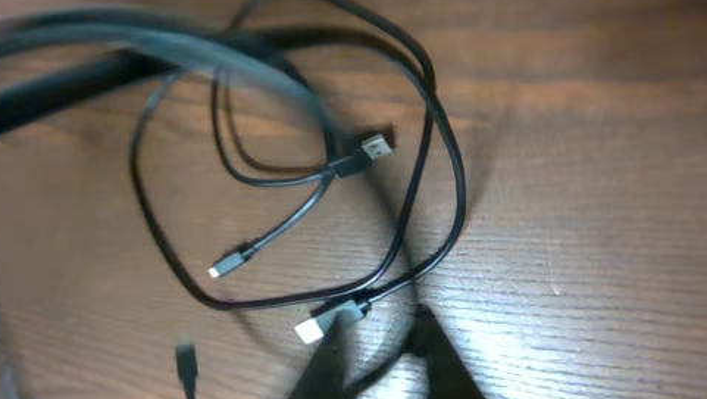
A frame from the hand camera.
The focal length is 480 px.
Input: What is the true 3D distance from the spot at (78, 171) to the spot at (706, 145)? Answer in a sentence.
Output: The Euclidean distance from the spot at (78, 171) to the spot at (706, 145) measures 38 centimeters.
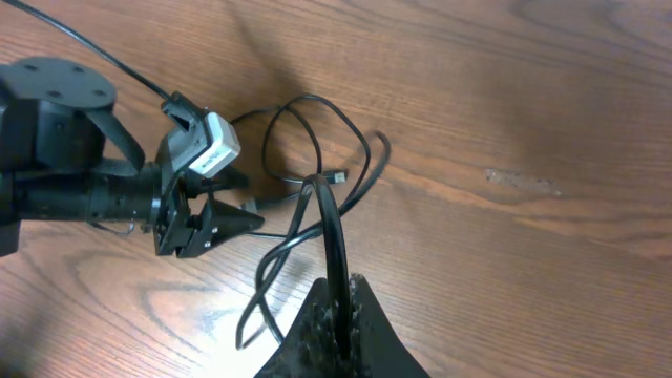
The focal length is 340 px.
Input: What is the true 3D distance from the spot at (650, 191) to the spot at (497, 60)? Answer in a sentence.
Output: The Euclidean distance from the spot at (650, 191) to the spot at (497, 60) measures 22 centimeters.
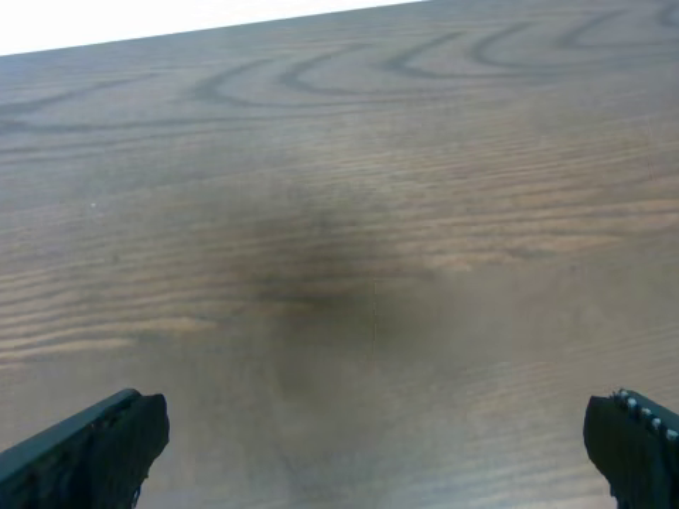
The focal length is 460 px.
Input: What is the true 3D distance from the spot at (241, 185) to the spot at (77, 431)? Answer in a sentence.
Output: The Euclidean distance from the spot at (241, 185) to the spot at (77, 431) measures 36 centimeters.
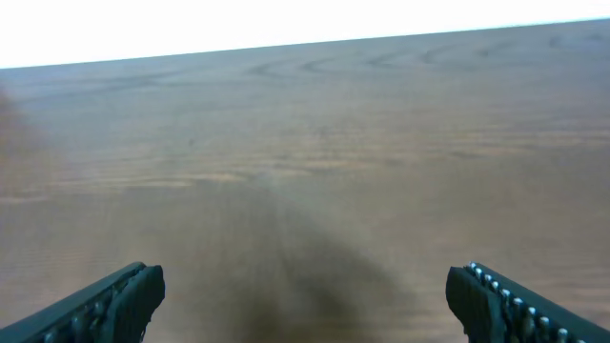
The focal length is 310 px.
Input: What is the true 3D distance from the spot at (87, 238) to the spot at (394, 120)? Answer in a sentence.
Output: The Euclidean distance from the spot at (87, 238) to the spot at (394, 120) measures 38 centimeters.
